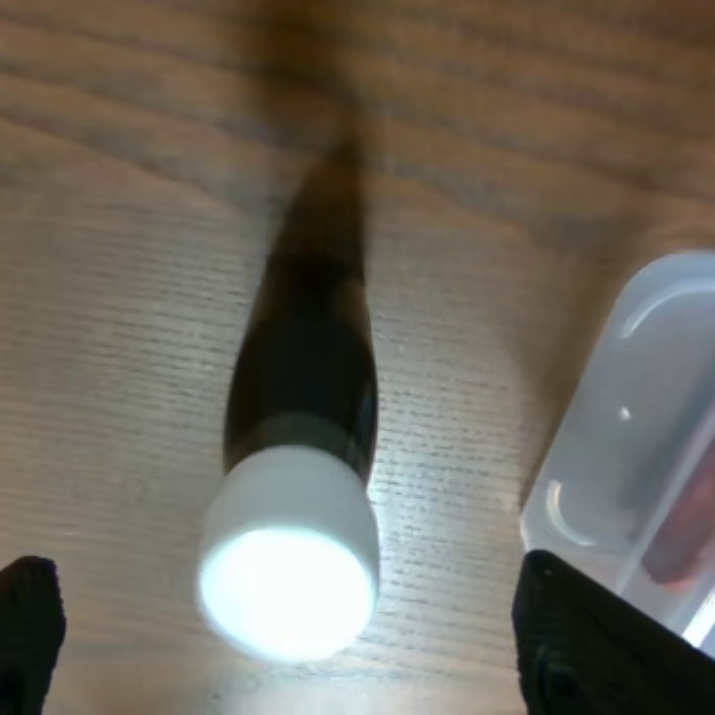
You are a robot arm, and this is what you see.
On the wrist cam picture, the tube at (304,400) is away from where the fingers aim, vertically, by 1 cm up.
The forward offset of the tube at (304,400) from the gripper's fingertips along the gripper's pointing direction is 4 cm.
